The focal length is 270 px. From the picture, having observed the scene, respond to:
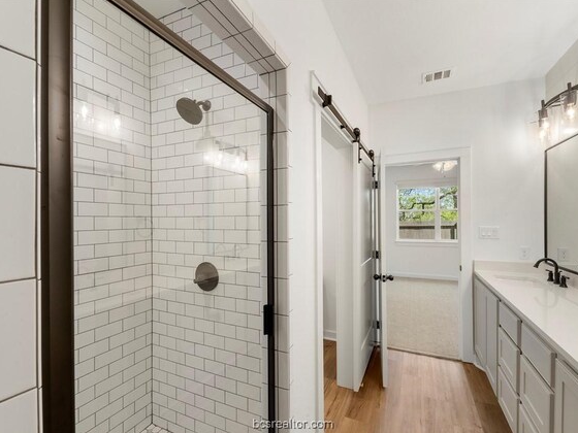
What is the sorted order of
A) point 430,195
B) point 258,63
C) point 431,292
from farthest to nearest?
point 430,195
point 431,292
point 258,63

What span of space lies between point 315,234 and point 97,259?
0.94 m

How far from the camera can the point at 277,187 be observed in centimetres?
111

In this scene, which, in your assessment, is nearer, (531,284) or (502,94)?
(531,284)

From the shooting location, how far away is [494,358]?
2069 mm

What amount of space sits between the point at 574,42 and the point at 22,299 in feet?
10.8

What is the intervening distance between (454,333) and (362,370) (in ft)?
5.12

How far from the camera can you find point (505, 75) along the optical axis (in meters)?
2.45

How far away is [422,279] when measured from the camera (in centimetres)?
597

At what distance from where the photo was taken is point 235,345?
1.12m

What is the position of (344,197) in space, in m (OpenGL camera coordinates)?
(0.48, 0.17, -2.36)

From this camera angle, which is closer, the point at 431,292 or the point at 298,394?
the point at 298,394

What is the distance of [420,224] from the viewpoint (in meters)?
6.29

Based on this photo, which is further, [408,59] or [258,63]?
[408,59]

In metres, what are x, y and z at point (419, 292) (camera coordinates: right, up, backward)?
(2.42, -1.40, -5.01)

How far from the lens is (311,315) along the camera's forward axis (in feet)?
4.42

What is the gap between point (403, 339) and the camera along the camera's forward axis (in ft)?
10.4

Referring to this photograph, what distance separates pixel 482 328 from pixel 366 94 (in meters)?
2.48

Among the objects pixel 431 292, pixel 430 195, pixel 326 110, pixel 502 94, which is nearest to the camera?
pixel 326 110

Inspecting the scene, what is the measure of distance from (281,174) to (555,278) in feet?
8.12

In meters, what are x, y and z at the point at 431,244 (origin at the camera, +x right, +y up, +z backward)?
(3.22, -0.64, -6.08)

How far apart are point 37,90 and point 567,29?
295cm

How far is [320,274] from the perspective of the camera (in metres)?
1.42
